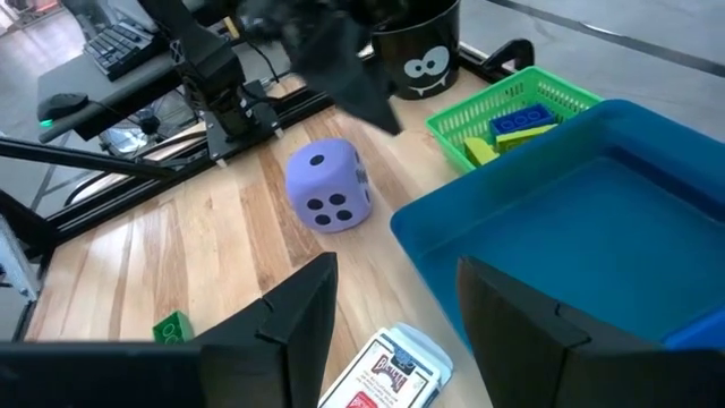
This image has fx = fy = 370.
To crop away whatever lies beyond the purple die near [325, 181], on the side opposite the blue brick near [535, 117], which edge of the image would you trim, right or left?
left

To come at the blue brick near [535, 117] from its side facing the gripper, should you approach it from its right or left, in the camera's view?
left

